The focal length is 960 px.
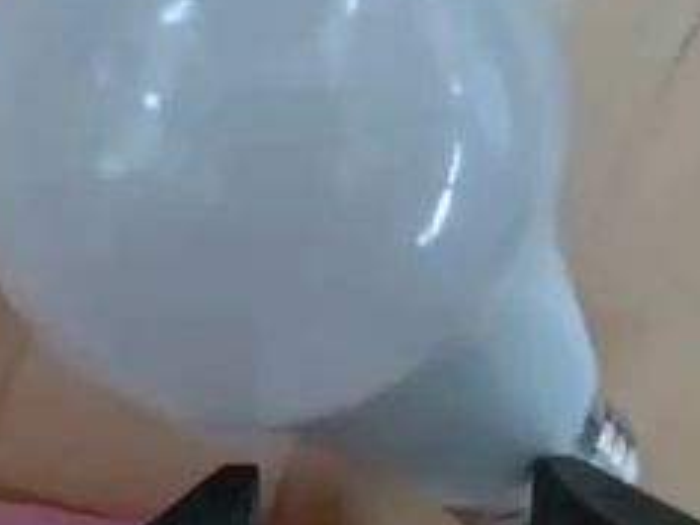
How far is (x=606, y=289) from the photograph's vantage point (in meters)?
0.149

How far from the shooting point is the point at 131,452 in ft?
0.442

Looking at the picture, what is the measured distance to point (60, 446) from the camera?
0.132 metres

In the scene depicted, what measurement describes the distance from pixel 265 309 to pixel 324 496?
6.6 centimetres

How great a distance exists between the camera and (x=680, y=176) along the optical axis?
14.9 cm

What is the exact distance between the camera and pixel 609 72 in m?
0.143

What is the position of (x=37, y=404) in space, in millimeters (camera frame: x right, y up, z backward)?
(-43, -20, -130)

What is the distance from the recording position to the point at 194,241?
8.2cm

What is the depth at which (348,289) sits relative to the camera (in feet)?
0.277

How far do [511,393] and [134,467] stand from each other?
5.8 cm

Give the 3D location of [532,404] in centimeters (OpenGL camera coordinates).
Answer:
(2.0, -1.6, -10.9)

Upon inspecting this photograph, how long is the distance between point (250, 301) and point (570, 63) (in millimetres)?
77

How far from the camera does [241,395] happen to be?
0.284ft

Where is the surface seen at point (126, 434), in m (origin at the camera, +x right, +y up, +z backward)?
(-0.032, -0.024, -0.134)

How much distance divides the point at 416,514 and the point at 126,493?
44 mm

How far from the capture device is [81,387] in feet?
0.432
